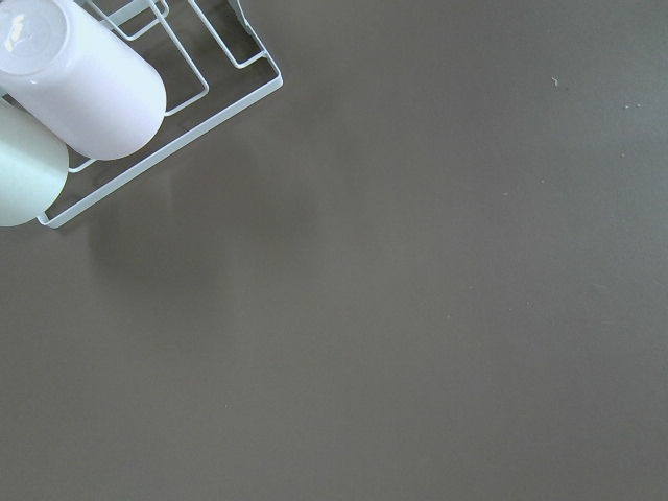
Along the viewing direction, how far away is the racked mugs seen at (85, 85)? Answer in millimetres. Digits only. 265
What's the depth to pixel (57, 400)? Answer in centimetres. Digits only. 38.0
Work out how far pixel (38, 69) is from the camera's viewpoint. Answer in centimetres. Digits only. 24.7
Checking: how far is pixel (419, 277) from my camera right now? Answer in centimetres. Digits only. 38.3
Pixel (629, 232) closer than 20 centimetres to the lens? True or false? False
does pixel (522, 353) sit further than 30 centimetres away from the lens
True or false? True
